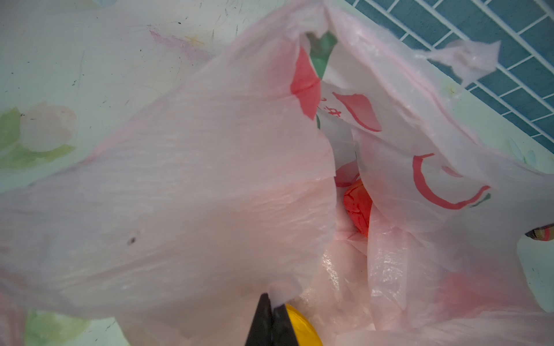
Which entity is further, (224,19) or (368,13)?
(368,13)

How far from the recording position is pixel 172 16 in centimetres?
23.8

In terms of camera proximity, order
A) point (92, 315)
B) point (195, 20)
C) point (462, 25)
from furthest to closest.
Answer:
1. point (462, 25)
2. point (195, 20)
3. point (92, 315)

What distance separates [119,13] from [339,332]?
16.33 inches

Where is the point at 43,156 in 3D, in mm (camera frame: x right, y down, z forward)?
(-197, -26, 168)

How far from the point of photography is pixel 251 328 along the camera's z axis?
2.76 inches

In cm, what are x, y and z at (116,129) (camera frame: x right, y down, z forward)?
(-15.1, -5.3, 19.1)

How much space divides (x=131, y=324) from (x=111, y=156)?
139mm

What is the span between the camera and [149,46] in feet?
0.723

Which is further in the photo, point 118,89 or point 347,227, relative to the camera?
point 347,227

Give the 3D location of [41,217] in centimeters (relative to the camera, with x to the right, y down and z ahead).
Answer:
(-18.6, 2.3, 15.7)

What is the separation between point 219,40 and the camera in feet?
0.830

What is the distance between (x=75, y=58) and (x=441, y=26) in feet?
1.931

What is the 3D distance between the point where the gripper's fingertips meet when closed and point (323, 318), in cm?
16.1

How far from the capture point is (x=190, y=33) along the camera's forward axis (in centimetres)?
24.1

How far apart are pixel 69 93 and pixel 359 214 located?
12.70 inches

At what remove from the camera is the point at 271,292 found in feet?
0.585

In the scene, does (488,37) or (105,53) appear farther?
(488,37)

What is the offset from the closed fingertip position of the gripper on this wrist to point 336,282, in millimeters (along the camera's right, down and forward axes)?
(79, 55, 136)

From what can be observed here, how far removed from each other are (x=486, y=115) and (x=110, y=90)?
2.333 ft

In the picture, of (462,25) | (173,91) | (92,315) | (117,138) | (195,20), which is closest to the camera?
(92,315)

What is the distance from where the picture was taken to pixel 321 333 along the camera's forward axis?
21.1 cm

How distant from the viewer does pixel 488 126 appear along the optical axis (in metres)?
0.441

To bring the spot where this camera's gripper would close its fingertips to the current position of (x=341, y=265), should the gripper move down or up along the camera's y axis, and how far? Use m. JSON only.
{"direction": "down", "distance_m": 0.039}

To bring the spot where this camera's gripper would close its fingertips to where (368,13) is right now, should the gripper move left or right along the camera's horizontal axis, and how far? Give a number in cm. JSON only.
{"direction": "right", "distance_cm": 19.6}

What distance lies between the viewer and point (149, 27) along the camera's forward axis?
225mm

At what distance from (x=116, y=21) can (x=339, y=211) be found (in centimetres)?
33.0
